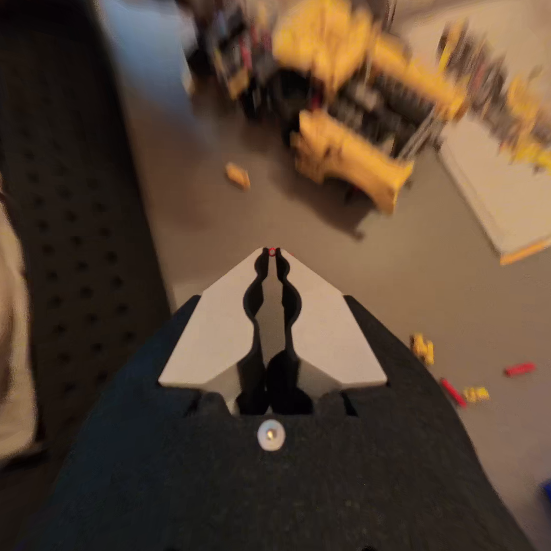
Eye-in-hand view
nearer to lens (point (438, 223) / point (70, 300)) - Point (70, 300).
point (70, 300) to point (218, 17) straight line - 28.1 centimetres.
3D distance between point (147, 327) and point (438, 223) - 27.1 centimetres.
estimated depth of point (187, 355) - 7.1 centimetres.
